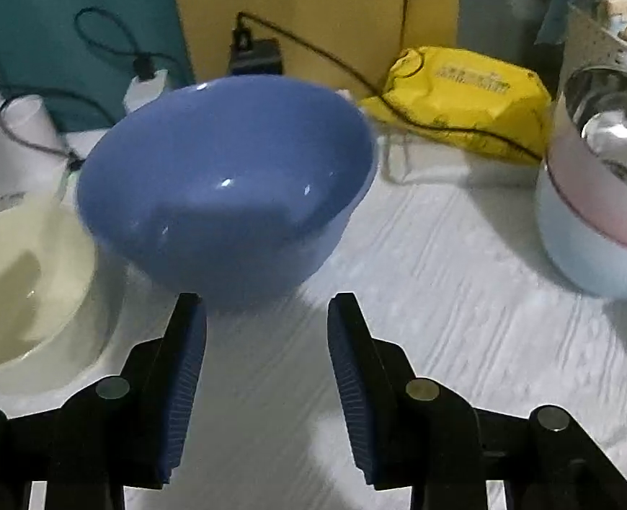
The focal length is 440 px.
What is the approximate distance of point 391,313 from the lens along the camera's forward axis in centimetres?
25.4

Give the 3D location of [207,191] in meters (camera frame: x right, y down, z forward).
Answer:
(-0.071, -0.042, 0.290)

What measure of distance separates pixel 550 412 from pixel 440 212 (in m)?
0.242

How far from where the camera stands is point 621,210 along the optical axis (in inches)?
6.81

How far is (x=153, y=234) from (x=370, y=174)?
14.2cm

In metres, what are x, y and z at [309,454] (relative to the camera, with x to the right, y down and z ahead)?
(0.000, 0.098, 0.203)

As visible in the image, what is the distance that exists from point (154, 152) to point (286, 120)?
3.49 inches

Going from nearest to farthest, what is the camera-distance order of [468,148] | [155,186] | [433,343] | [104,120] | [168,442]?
[168,442] → [433,343] → [155,186] → [468,148] → [104,120]

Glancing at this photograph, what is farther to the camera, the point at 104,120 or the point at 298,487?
the point at 104,120

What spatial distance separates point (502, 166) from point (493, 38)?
0.378m

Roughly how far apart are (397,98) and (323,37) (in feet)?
0.274

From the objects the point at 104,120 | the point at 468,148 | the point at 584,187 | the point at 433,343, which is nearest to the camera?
the point at 584,187

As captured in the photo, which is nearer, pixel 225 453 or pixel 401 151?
pixel 225 453

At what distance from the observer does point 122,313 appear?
26.0cm

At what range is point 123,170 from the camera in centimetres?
24.9

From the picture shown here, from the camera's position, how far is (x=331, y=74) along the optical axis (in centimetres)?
35.4

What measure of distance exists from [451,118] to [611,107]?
0.384ft

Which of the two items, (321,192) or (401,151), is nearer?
(321,192)

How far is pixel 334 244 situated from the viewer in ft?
0.749

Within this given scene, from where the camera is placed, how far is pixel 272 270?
20.4cm

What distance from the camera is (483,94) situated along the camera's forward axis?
29.0 cm

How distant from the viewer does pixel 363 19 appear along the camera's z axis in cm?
31.3

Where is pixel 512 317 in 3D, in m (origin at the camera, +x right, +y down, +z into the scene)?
(0.118, 0.040, 0.243)
